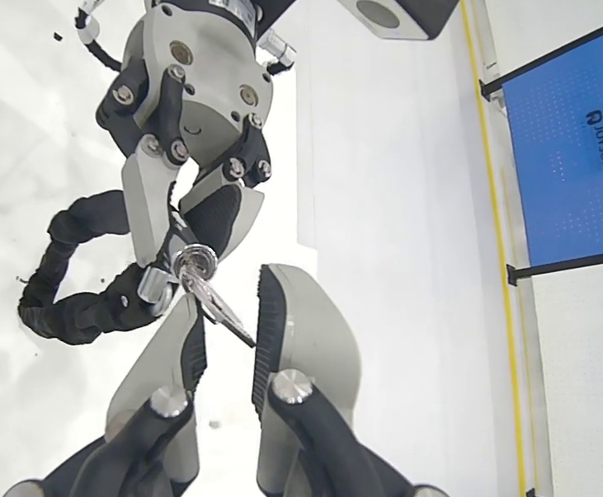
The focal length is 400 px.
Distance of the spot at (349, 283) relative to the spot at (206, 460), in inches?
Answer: They're about 50.2 in apart.
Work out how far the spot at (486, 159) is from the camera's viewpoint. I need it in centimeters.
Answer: It's 311.1 cm away.
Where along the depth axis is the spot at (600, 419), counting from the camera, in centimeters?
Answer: Roughly 261.9 cm.
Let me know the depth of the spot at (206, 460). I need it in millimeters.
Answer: 428 mm.
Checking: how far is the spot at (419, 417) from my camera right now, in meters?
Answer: The spot at (419, 417) sits about 1.823 m away.
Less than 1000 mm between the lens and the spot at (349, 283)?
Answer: no
